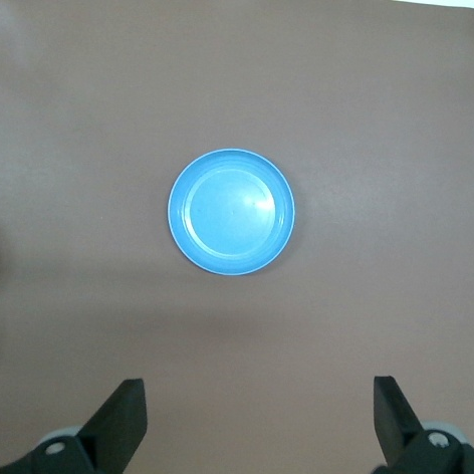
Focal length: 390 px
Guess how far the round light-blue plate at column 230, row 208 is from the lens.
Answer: 61.7 cm
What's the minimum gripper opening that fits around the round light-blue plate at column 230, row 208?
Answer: 19.7 cm
